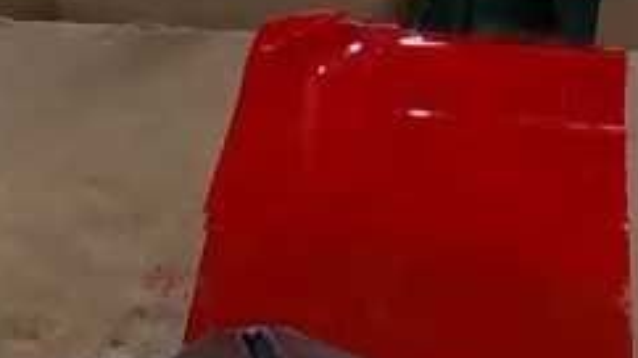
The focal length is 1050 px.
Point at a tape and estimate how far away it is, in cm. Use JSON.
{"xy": [425, 206], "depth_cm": 11.7}
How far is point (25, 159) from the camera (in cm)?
13.1
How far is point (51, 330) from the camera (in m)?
0.115
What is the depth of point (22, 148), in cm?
13.3
